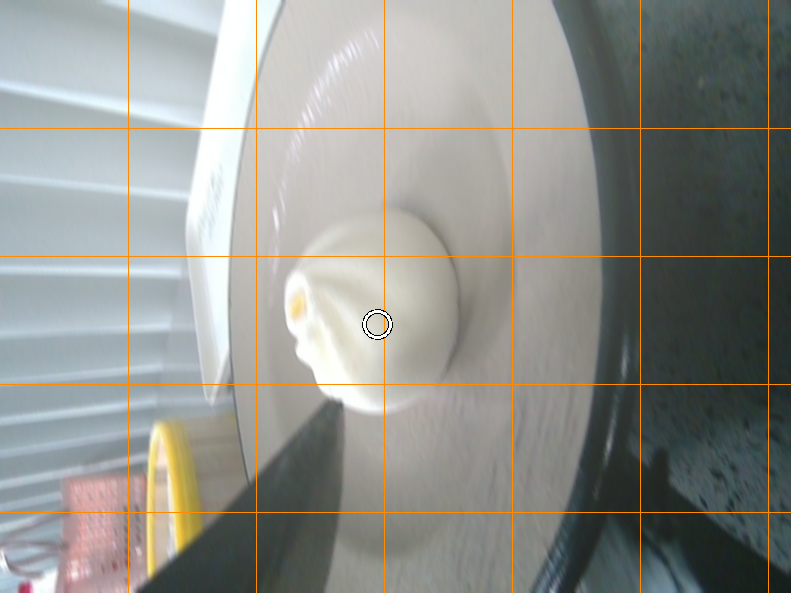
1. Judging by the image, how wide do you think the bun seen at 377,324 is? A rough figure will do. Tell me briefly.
About 0.05 m across.
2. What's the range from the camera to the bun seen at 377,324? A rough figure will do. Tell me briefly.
Somewhere near 0.12 m.
